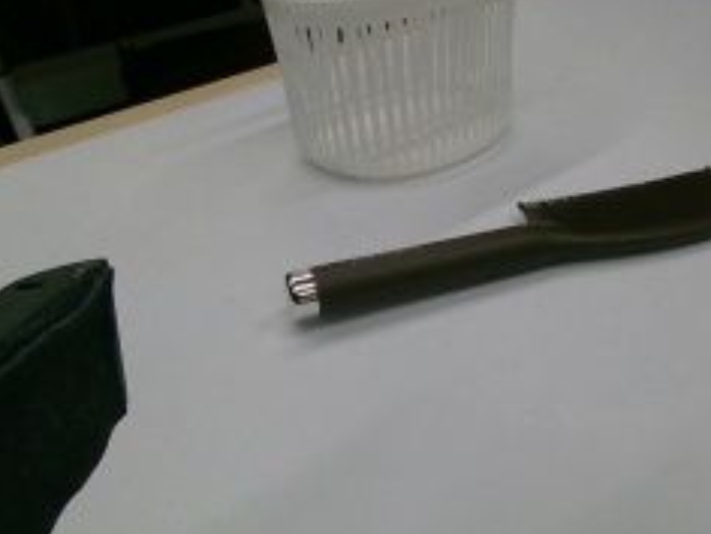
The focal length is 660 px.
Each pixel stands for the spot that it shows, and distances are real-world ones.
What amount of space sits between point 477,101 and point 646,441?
0.202 m

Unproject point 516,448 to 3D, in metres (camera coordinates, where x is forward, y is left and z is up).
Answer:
(0.191, -0.048, -0.054)

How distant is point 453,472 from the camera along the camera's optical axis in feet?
0.612

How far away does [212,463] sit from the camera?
7.84 inches

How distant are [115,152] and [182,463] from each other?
26.5 centimetres

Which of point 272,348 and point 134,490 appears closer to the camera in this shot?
point 134,490

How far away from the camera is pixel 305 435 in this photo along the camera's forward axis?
20.4 centimetres

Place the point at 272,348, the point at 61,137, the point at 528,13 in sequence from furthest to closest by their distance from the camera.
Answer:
the point at 528,13
the point at 61,137
the point at 272,348

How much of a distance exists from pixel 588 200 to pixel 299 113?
15.3cm

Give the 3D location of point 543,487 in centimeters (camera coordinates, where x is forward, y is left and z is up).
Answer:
(17.8, -5.3, -6.2)

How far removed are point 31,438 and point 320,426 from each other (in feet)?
0.455

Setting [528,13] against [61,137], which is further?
[528,13]

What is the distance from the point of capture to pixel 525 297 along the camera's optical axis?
0.249 m

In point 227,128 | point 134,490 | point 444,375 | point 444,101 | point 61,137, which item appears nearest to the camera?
point 134,490

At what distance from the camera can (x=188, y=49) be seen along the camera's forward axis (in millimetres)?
1372

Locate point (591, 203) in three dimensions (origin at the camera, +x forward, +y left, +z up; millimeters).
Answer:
(291, -107, 29)

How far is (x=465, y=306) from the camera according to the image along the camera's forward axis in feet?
0.817

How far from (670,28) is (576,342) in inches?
15.44

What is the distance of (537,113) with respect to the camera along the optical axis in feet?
1.294

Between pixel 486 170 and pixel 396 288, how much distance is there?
120mm

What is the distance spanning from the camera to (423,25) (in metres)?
0.295

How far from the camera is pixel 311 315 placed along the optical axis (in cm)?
25.4

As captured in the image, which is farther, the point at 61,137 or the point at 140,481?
the point at 61,137
